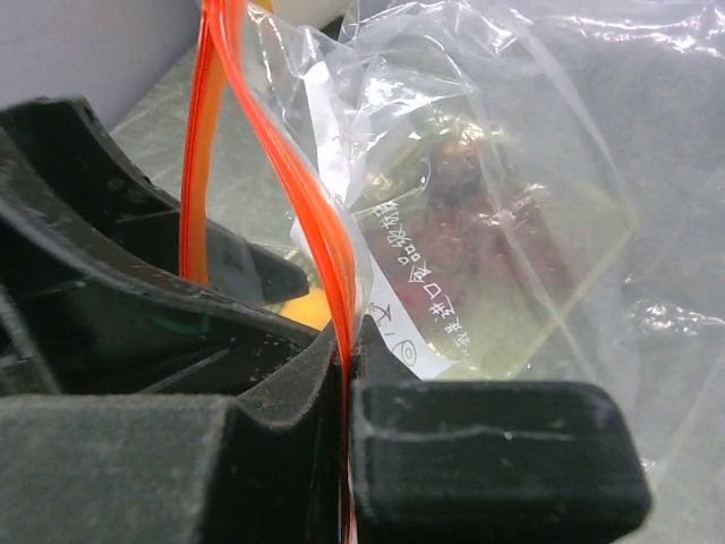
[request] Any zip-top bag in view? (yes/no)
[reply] Yes
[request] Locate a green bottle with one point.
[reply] This photo doesn't show any green bottle.
